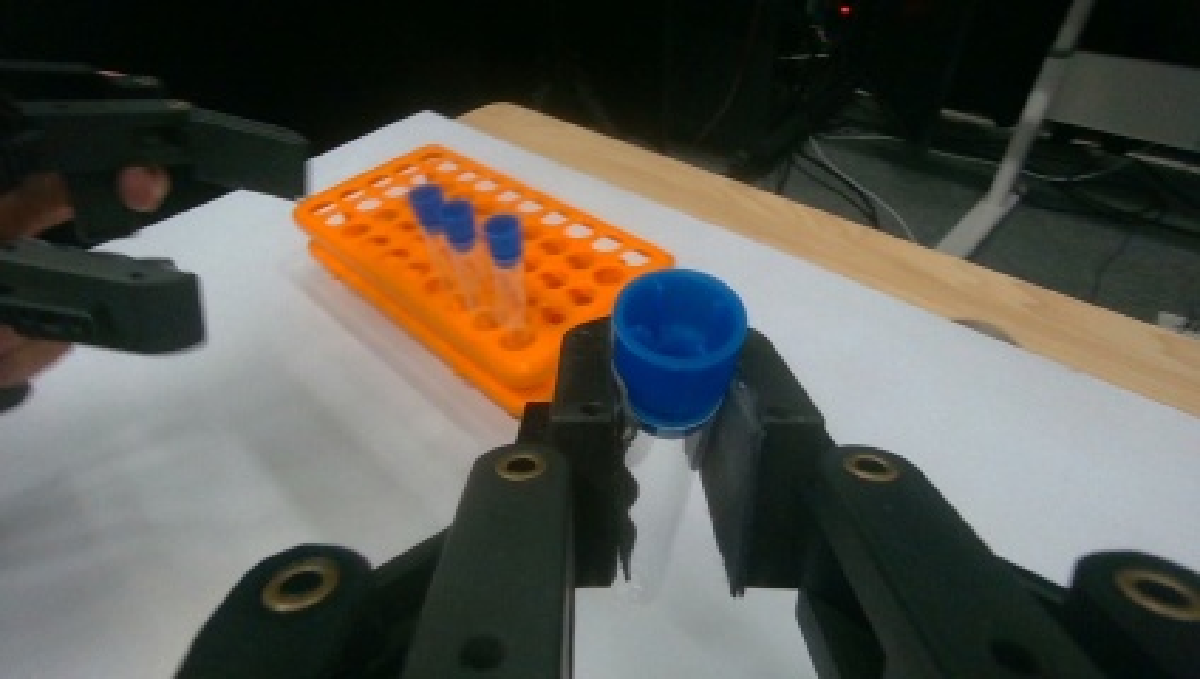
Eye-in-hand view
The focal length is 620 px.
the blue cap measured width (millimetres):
16
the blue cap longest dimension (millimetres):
23
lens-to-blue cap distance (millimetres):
86
